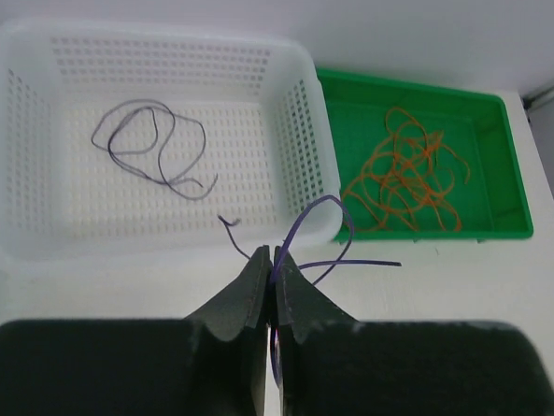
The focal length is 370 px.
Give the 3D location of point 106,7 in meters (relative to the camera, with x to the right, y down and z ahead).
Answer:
(-0.177, -0.208, 0.378)

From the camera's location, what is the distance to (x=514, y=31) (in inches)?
20.89

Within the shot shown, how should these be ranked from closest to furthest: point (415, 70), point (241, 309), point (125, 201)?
point (241, 309), point (125, 201), point (415, 70)

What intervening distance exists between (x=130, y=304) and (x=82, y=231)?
0.10 m

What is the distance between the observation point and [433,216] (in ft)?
1.90

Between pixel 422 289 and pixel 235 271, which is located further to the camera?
pixel 422 289

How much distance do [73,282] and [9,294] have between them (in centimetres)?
6.3

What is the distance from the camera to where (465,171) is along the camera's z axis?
2.048 ft

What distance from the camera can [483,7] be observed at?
0.47 m

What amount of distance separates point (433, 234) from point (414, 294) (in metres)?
0.10

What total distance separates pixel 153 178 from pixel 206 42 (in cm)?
17.7

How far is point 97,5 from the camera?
37.3cm

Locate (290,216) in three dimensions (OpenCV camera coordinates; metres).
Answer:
(0.018, 0.011, 0.494)

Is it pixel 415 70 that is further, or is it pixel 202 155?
pixel 415 70

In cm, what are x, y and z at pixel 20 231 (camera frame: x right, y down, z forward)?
(-24.4, 2.2, 34.4)

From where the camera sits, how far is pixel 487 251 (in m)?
0.60

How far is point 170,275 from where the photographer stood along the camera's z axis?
44.8cm

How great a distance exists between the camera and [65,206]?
427mm

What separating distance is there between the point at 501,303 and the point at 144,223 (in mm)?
555

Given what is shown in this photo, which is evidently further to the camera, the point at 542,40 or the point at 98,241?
the point at 542,40

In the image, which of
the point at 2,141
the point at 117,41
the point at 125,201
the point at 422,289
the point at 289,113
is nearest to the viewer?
the point at 2,141

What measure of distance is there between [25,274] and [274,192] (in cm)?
29.9

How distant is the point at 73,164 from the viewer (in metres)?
0.44
